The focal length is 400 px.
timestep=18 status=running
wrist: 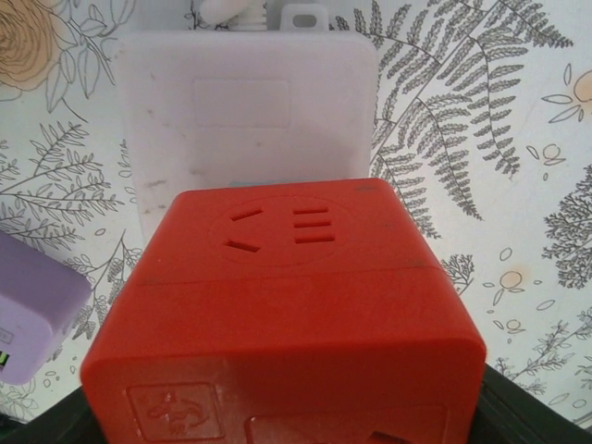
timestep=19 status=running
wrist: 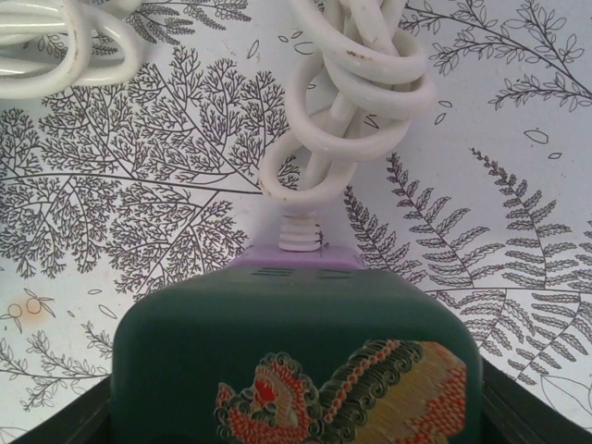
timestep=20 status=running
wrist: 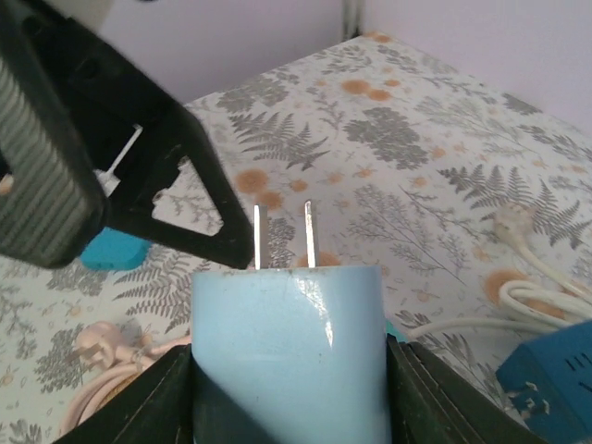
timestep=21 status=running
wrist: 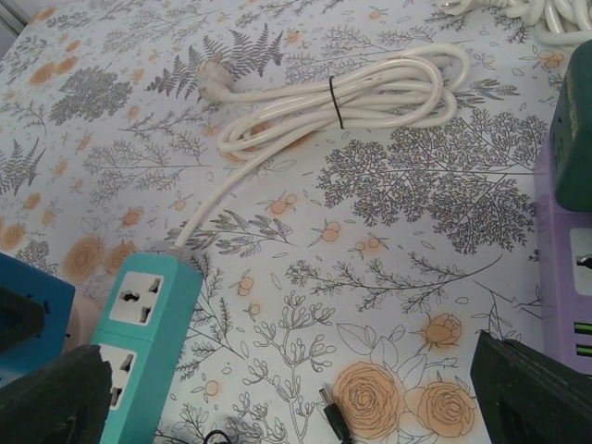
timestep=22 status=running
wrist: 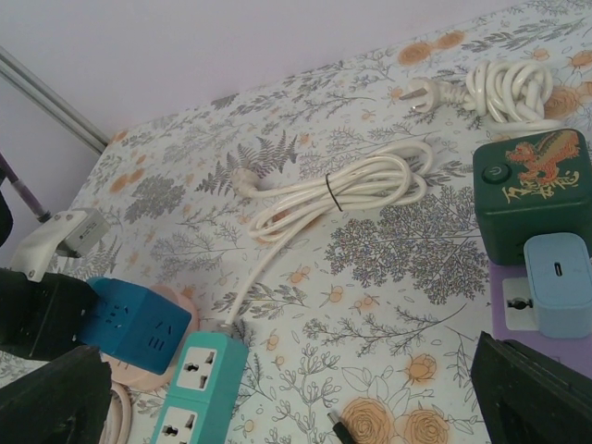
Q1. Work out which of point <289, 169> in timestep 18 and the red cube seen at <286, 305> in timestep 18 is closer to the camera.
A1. I'd say the red cube seen at <286, 305> in timestep 18.

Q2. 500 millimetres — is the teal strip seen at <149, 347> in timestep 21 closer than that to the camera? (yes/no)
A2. yes

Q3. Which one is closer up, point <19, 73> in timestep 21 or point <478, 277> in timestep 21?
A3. Going with point <478, 277> in timestep 21.

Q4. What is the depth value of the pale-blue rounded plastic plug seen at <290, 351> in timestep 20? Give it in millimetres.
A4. Estimated at 73 millimetres.

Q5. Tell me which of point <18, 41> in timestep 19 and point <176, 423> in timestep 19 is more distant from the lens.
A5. Point <18, 41> in timestep 19 is the farther one.

